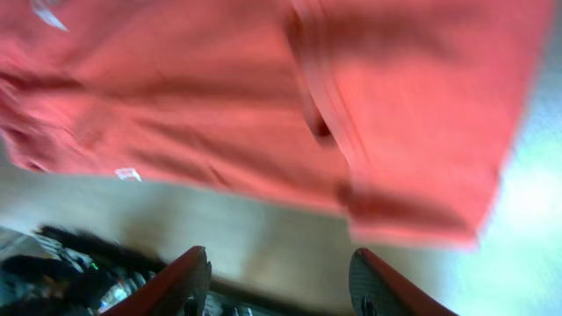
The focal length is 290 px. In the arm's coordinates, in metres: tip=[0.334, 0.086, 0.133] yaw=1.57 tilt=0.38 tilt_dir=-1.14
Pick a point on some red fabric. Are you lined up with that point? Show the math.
Red fabric: at (202, 92)
Going straight down, the gripper lands at: (346, 105)
Offset right in the image ≈ -0.118 m
Offset up in the image ≈ -0.005 m (measured in the arm's xy plane; from this camera angle, the point appears above the landing spot)
Image right, in the arm's axes = (cos(yaw), sin(yaw)) = (cos(1.57), sin(1.57)) = (0.001, 1.000)
Image up, in the arm's axes = (-sin(yaw), cos(yaw)) = (-1.000, 0.001)
Move = offset right × image right + offset up × image up = -0.118 × (0.001, 1.000) + (-0.005) × (-1.000, 0.001) = (0.005, -0.118) m
New position = tip + move = (0.334, 0.086) + (0.005, -0.118) = (0.339, -0.032) m
Distance to move = √(0.005² + (-0.118)²) = 0.118 m
Lined up (within 0.02 m)? 0.118 ≥ 0.02, so no
